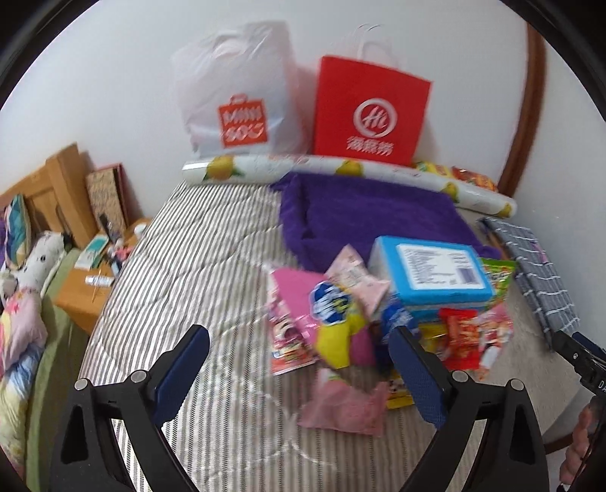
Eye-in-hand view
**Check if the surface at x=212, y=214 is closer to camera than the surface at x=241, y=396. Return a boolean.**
False

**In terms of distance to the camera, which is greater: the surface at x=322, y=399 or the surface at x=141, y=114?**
The surface at x=141, y=114

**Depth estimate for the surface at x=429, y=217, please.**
40.8 centimeters

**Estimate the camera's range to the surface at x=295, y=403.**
17.9 centimeters

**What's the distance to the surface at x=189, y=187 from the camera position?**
42.6 centimeters

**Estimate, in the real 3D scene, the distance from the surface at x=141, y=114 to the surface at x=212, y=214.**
42.2 centimeters

